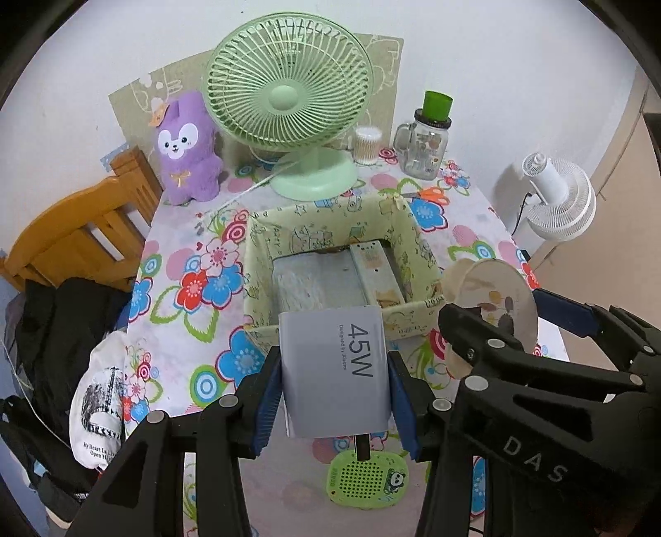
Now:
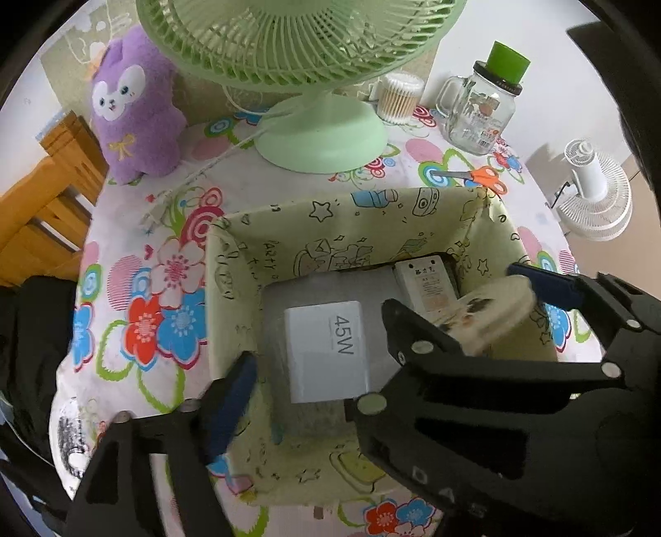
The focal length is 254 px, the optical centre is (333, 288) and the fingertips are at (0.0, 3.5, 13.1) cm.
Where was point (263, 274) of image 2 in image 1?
[273, 250]
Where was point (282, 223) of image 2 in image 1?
[282, 215]
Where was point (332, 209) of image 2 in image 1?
[305, 209]
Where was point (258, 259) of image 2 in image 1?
[270, 239]
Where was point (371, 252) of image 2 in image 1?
[332, 236]
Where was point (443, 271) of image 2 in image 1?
[380, 248]
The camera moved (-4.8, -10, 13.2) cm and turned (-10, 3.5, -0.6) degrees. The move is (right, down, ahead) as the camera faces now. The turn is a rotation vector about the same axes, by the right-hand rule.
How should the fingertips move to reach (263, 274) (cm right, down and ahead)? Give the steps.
Same point in image 1: (273, 250)
Lens distortion: small
With the camera's turn undone = (273, 250) rotated by (10, -3.5, 0.6) degrees = (254, 201)
Disparity in y = 201 - 274 = -73 px
Pixels from centre = 201 - 288 = -87 px
Depth = (focal length * move down - pixels from centre * move ahead) / disparity = (254 * (-10) - (-87) * 13.2) / (-73) = (-2540 - (-1148.4)) / (-73) = -1391.6 / (-73) = 19.1 cm
Right of the camera = (x - centre x) * depth / focal length = (263 - 333) * 19.1 / 254 = -5.3 cm
Down from the camera = (y - centre y) * depth / focal length = (274 - 288) * 19.1 / 254 = -1.1 cm
Offset = (right, down, depth) - fingertips = (-5.3, -1.1, 19.1) - (0.0, 3.5, 13.1) = (-5.3, -4.6, 6.0) cm
If I closed now, would that point be between the fingertips? no
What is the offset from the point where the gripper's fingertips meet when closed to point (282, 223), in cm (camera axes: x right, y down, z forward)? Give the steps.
Same point in image 1: (282, 215)
Lens distortion: small
With the camera's turn undone = (282, 215) rotated by (10, -3.5, 0.6) degrees = (262, 162)
Disparity in y = 162 - 223 = -61 px
Pixels from centre = 162 - 288 = -126 px
Depth = (focal length * move down - pixels from centre * move ahead) / disparity = (254 * (-10) - (-126) * 13.2) / (-61) = (-2540 - (-1663.2)) / (-61) = -876.8 / (-61) = 14.4 cm
Right of the camera: about -3.0 cm
Down from the camera: about -3.8 cm
Offset = (right, down, depth) - fingertips = (-3.0, -3.8, 14.4) - (0.0, 3.5, 13.1) = (-3.0, -7.3, 1.3) cm
If I closed now, would that point be between the fingertips? no
